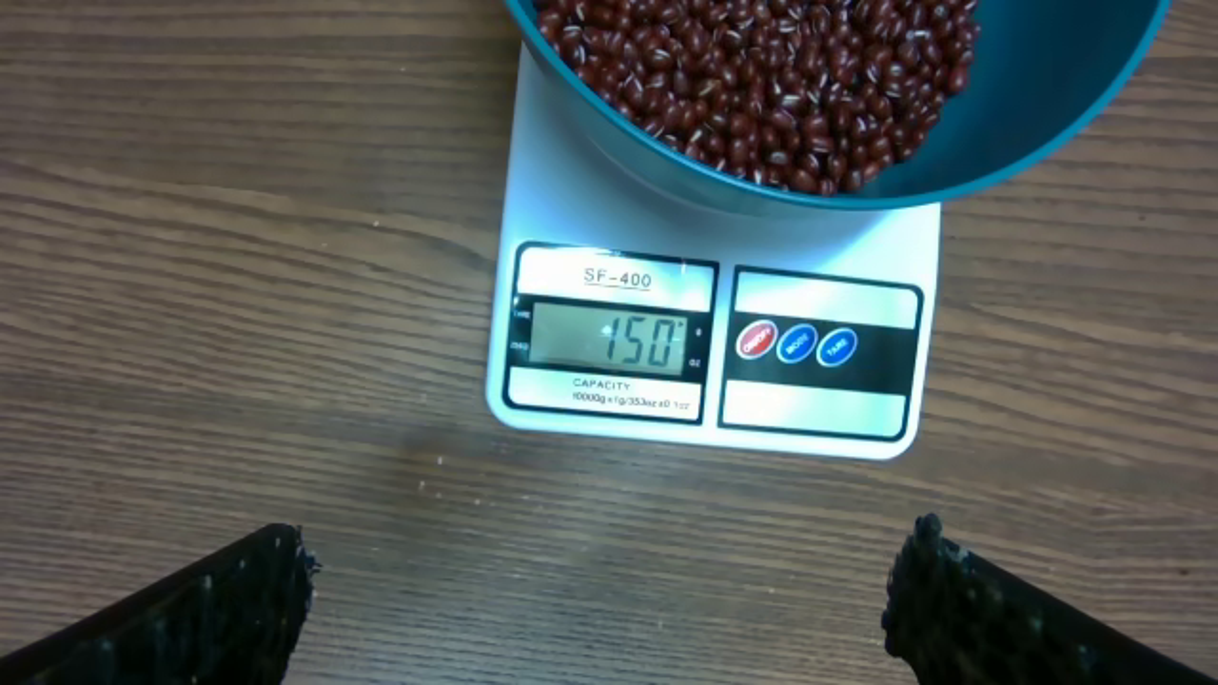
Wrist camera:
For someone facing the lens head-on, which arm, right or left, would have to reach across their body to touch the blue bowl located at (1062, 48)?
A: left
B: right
B: right
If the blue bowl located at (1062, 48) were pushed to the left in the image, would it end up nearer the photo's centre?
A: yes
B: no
A: yes
